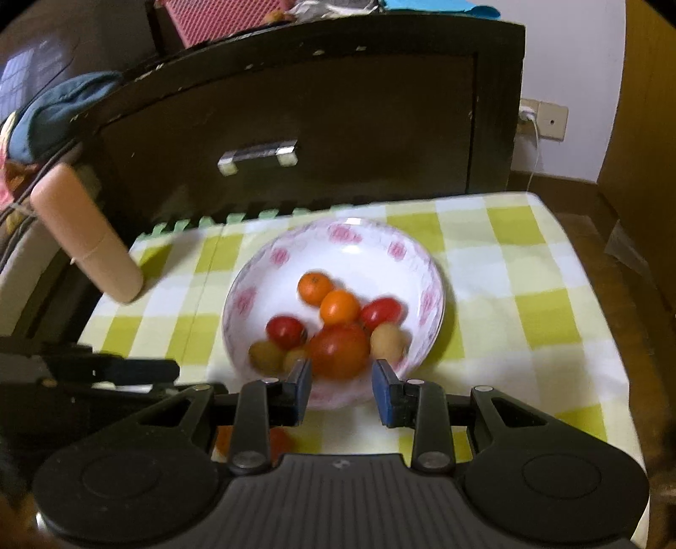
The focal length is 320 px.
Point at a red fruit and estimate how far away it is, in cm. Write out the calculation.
Location: (287, 332)
Edge pixels: (271, 318), (302, 344)
Span in pixels = √((302 - 271)² + (344 - 318)²) = 40 px
Real span ≈ 3.2 cm
Depth = focal length · real span / span in pixels = 320 · 3.2 / 40 = 25.6 cm
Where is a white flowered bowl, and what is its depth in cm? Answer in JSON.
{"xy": [367, 256], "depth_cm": 29.0}
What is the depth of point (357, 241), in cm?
29.5
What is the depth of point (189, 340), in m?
0.282
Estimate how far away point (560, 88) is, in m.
0.461
